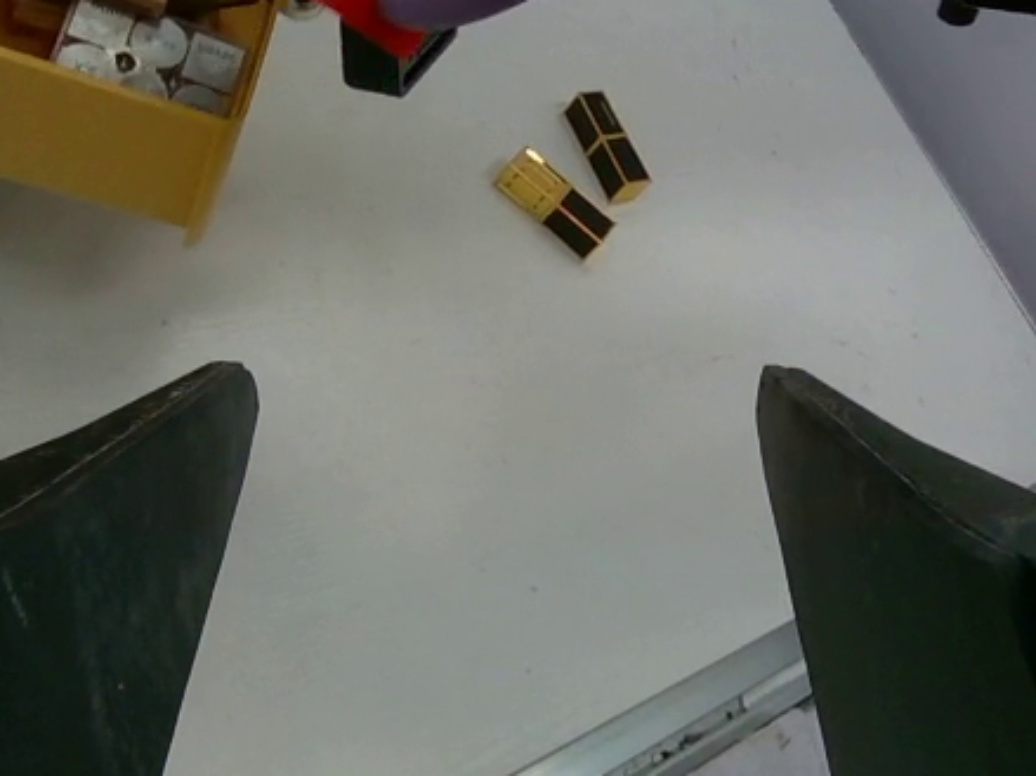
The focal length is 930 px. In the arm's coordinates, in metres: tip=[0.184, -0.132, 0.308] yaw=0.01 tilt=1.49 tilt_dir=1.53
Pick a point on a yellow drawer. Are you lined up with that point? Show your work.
Yellow drawer: pixel (24, 119)
Spot straight below the gripper: (177, 685)
Error right in the picture ≈ -0.103 m
Error up in the picture ≈ 0.136 m
Picture right, in the arm's axes = (cos(yaw), sin(yaw)) = (cos(0.01), sin(0.01)) = (1.000, 0.010)
Picture up, in the arm's axes = (-sin(yaw), cos(yaw)) = (-0.010, 1.000)
Move = error right × picture right + error up × picture up = -0.103 × (1.000, 0.010) + 0.136 × (-0.010, 1.000) = (-0.104, 0.135) m
Target = tip + move = (0.184, -0.132) + (-0.104, 0.135) = (0.080, 0.003) m
Length of the move = √((-0.104)² + 0.135²) = 0.170 m
Lined up (within 0.02 m)? 0.170 ≥ 0.02, so no
